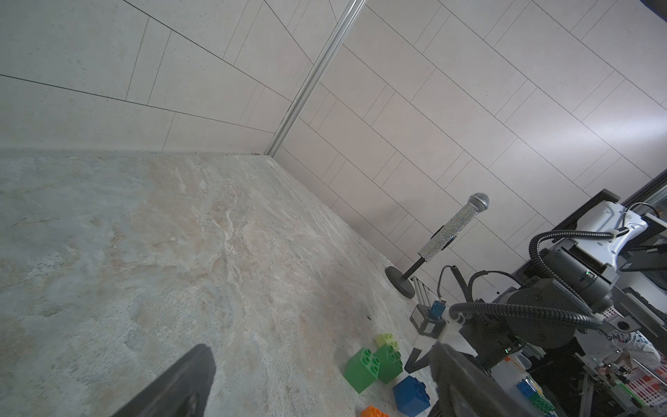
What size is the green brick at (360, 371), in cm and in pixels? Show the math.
Real size ≈ 4.8 cm
Edges: (349, 382), (375, 357)
Apparent size = √((375 - 349)² + (382 - 357)²) = 36 px
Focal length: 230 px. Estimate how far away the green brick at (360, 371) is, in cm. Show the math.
Depth = focal length · real size / apparent size = 230 · 4.8 / 36 = 30.7 cm
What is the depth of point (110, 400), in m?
0.179
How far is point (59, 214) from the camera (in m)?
0.256
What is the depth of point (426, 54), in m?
0.713
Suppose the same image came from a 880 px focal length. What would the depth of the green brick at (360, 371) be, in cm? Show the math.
Depth = focal length · real size / apparent size = 880 · 4.8 / 36 = 117.3 cm
